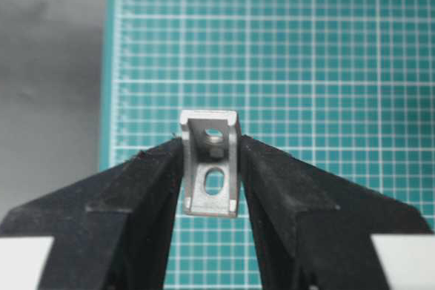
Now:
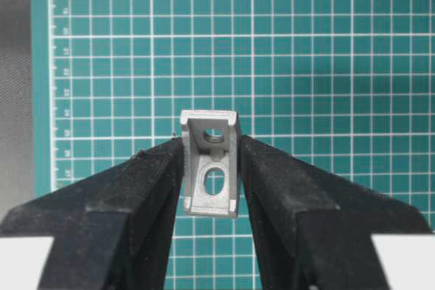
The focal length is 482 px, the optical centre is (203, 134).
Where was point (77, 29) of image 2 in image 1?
[134, 10]
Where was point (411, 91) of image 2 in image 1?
[352, 54]
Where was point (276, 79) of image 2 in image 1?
[262, 45]
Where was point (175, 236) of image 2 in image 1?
hidden
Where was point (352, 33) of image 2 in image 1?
[312, 17]
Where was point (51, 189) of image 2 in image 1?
[113, 114]
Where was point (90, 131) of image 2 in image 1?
[140, 76]
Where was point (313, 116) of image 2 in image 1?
[287, 69]
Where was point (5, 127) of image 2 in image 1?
[83, 73]
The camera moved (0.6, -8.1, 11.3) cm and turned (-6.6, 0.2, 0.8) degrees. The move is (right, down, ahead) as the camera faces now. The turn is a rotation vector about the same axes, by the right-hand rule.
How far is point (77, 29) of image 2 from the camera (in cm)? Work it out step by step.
Match in image 1: (134, 10)
Lens distortion: small
Corrected for the turn = (134, 10) rotated by (6.6, -0.2, -0.8) degrees = (127, -50)
Shift in y = -50 − 29 = -79 px
Pixels from centre = -50 − 134 = -184 px
Depth = (focal length × move down − pixels from centre × move ahead) ÷ shift = (482 × (-8.1) − (-184) × 11.3) ÷ (-79) = (-3904.2 − (-2079.2)) ÷ (-79) = -1825 ÷ (-79) = 23.1 cm
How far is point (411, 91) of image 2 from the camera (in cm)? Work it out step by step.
Match in image 1: (352, 54)
Lens distortion: small
Corrected for the turn = (352, 54) rotated by (6.6, -0.2, -0.8) degrees = (353, -6)
Shift in y = -6 − 91 = -97 px
Pixels from centre = -6 − 134 = -140 px
Depth = (focal length × move down − pixels from centre × move ahead) ÷ shift = (482 × (-8.1) − (-140) × 11.3) ÷ (-97) = (-3904.2 − (-1582)) ÷ (-97) = -2322.2 ÷ (-97) = 23.9 cm
